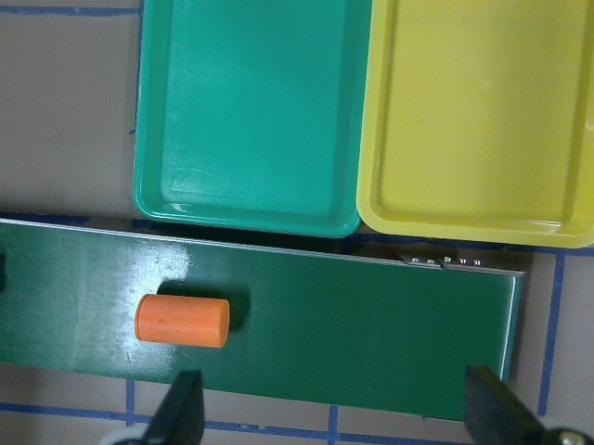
Estimate the sideways and vertical offset of the green tray at pixel x=251, y=96 from the gripper's line of sight.
[1] right: 6.6 cm / up: 16.1 cm
[2] left: 6.6 cm / up: 16.1 cm
[3] left: 6.6 cm / down: 16.1 cm
[4] right: 6.6 cm / down: 16.1 cm
2
How far does the hand have to reach forward to get level with the green tray at pixel x=251, y=96?
[1] 69.9 cm
[2] 34.0 cm
2
